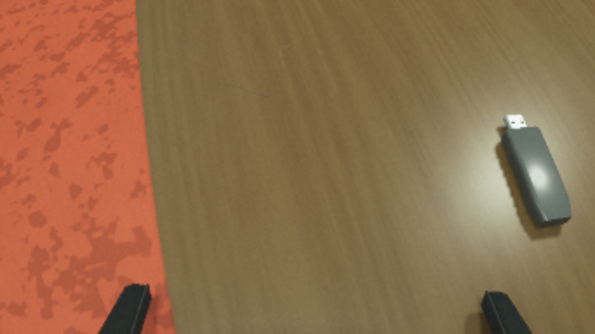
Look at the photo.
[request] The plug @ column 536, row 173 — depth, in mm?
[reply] approx. 142 mm
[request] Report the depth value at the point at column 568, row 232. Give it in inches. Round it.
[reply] approx. 5 in
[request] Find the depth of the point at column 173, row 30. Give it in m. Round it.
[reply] approx. 0.19 m
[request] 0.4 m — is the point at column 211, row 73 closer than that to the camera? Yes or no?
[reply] yes
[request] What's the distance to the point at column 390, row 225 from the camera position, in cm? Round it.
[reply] approx. 14 cm
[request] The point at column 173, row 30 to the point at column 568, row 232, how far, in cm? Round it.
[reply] approx. 17 cm
